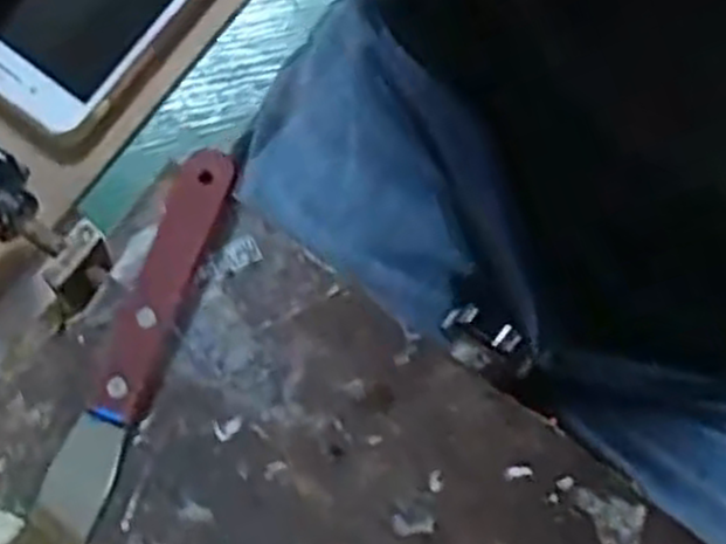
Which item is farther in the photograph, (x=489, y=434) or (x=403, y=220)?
(x=403, y=220)

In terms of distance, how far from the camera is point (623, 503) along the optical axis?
1.030ft

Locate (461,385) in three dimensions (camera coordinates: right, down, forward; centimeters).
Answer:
(3.1, 3.7, 31.4)

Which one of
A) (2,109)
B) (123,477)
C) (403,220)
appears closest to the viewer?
(123,477)

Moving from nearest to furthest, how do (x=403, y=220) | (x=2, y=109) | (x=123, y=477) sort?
(x=123, y=477), (x=2, y=109), (x=403, y=220)

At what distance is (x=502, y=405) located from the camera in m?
0.315

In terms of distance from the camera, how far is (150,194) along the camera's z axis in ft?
1.177

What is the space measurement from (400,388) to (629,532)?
0.084 meters

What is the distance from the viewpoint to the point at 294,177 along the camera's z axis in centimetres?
43.4

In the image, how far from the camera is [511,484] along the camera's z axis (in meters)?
0.309

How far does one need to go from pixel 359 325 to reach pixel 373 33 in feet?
0.575

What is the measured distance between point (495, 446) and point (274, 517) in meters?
0.075

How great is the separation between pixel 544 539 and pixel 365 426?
0.066 metres

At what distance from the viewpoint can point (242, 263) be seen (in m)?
0.311

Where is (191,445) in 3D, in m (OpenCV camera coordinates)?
(-0.055, 0.056, 0.294)

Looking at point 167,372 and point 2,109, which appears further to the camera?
point 2,109

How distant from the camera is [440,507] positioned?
0.993ft

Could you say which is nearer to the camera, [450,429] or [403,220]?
[450,429]

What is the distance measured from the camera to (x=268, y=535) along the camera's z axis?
0.291 metres

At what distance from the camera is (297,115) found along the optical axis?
45.5 centimetres

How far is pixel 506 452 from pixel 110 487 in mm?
128

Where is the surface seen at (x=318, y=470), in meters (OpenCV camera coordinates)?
(-0.015, 0.063, 0.298)

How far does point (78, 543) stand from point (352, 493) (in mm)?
87
